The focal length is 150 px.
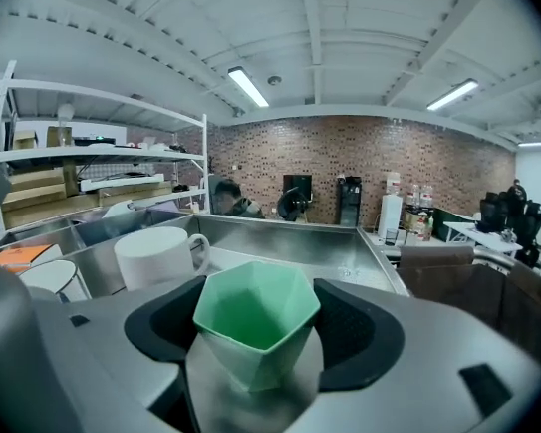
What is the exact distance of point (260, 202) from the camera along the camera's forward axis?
3.50 meters

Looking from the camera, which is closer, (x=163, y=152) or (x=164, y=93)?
(x=163, y=152)

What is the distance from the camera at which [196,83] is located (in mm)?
1875

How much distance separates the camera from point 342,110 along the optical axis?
8.228 feet

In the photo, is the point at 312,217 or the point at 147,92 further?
the point at 312,217

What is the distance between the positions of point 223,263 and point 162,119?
1.78 meters

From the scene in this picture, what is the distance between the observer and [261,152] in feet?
10.54

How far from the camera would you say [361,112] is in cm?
241.4

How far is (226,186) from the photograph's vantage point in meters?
1.09

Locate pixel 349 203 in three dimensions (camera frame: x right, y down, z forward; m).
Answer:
(1.477, -0.238, 2.648)

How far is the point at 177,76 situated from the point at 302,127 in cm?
251.7

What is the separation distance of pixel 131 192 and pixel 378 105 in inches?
164.19

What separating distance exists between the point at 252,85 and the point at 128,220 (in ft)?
7.35

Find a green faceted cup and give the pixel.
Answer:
(254, 321)

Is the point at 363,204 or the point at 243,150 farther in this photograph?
the point at 243,150

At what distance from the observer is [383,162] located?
259.1cm

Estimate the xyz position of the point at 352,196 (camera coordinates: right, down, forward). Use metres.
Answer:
(1.522, -0.363, 2.605)

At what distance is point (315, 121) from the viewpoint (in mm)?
2759
